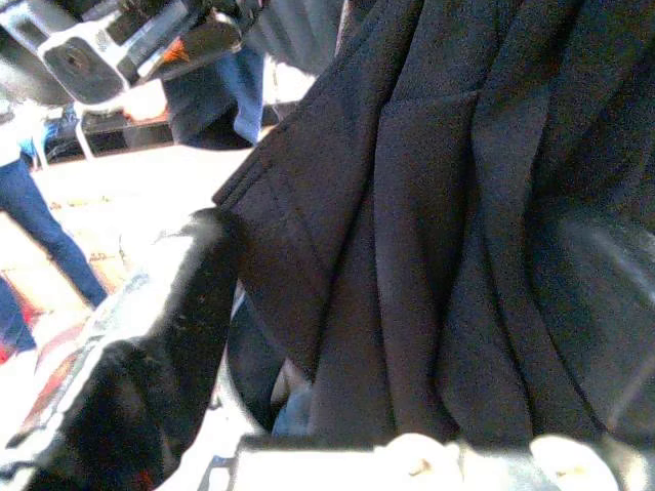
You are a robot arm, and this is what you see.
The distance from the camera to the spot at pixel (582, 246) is 3.0 inches.
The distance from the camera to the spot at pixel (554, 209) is 3.4 inches.
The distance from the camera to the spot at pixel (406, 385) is 4.0 inches.
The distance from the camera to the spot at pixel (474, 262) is 3.8 inches.
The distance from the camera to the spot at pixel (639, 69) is 3.2 inches.
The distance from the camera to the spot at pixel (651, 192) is 3.8 inches.
